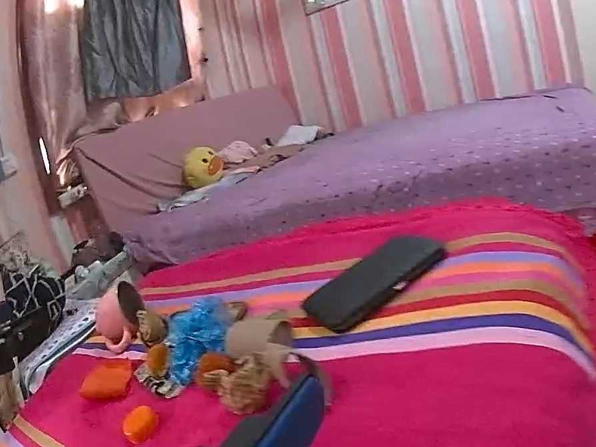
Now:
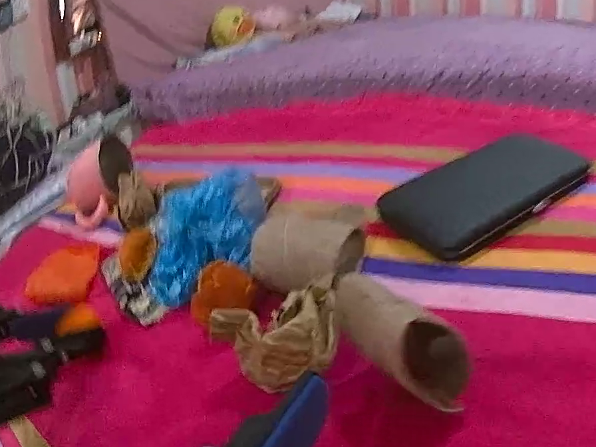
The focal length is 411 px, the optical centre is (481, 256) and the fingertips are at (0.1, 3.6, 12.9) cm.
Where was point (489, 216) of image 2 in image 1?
[365, 299]
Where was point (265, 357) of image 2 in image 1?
[230, 390]
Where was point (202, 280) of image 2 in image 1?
[200, 364]
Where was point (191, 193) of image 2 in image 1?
[187, 315]
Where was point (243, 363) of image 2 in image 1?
[223, 399]
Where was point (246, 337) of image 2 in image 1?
[222, 384]
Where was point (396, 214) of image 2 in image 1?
[311, 310]
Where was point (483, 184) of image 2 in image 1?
[365, 279]
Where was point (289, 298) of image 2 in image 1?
[241, 359]
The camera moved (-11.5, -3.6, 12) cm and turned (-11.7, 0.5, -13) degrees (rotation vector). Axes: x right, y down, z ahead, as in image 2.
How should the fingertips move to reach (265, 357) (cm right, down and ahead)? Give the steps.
Match in image 1: (230, 390)
Lens distortion: too large to triangulate
Estimated depth ≈ 14.1 cm
Right of the camera ≈ -8.4 cm
Down from the camera ≈ 4.0 cm
Offset = (right, down, depth) − fingertips = (-8.4, 4.0, 14.1) − (0.1, 3.6, 12.9) = (-8.5, 0.4, 1.2) cm
Would closing now pinch that exact spot? no
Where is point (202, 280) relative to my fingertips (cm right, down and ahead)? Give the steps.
Match in image 1: (200, 364)
Lens distortion: too large to triangulate
Estimated depth ≈ 18.4 cm
Right of the camera ≈ -15.0 cm
Down from the camera ≈ 1.3 cm
Offset = (right, down, depth) − fingertips = (-15.0, 1.3, 18.4) − (0.1, 3.6, 12.9) = (-15.1, -2.3, 5.5) cm
Would closing now pinch that exact spot? no
